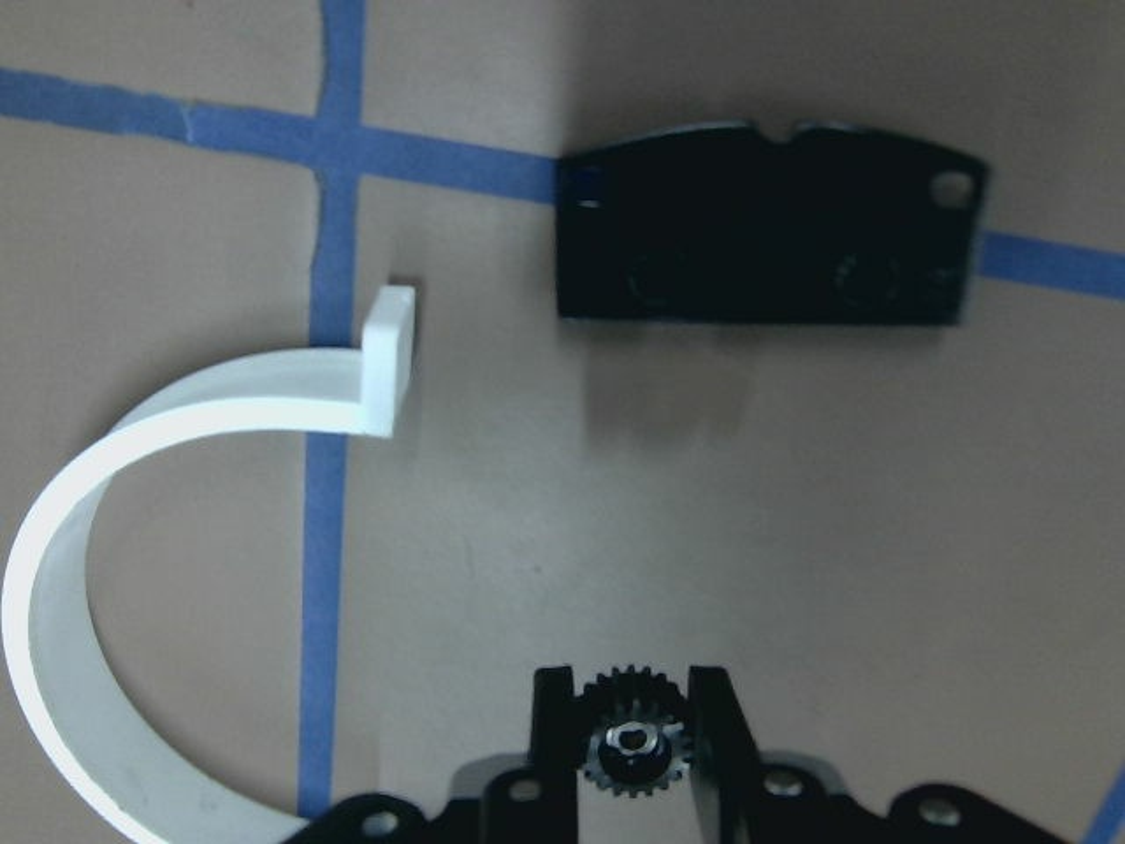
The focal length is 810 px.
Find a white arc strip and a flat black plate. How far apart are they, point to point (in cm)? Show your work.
White arc strip: at (148, 438), depth ≈ 16.8 cm
Flat black plate: at (763, 227), depth ≈ 16.5 cm
Difference across the image ≈ 13.4 cm
Depth difference = 16.8 - 16.5 = 0.3 cm
Total distance = √(difference across the image² + depth difference²) = √(13.4² + 0.3²) = 13.4 cm
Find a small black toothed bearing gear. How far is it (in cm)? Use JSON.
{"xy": [633, 758], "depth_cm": 15.3}
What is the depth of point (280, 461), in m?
0.20
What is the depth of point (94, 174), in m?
0.17
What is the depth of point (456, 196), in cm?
16.9
